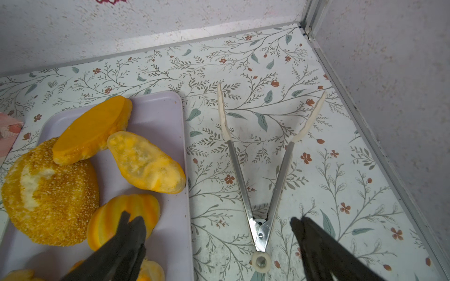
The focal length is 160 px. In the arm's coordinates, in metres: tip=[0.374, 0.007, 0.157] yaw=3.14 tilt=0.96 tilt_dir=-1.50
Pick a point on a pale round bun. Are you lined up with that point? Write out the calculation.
Pale round bun: at (49, 192)
Going straight down, the gripper lands at: (231, 225)
Gap right in the picture ~ -0.233 m
Gap up in the picture ~ 0.038 m
Picture right, in the arm's axes = (cos(yaw), sin(yaw)) = (cos(3.14), sin(3.14)) = (-1.000, 0.002)
Picture up, in the arm's axes = (-sin(yaw), cos(yaw)) = (-0.002, -1.000)
Move = gap right * picture right + gap up * picture up = -0.233 * (-1.000, 0.002) + 0.038 * (-0.002, -1.000) = (0.233, -0.038) m
Goal = tip + move = (0.374, 0.007) + (0.233, -0.038) = (0.607, -0.031) m
Distance to move = sqrt(0.233**2 + (-0.038)**2) = 0.236 m
Lined up (within 0.02 m)? 0.236 >= 0.02, so no
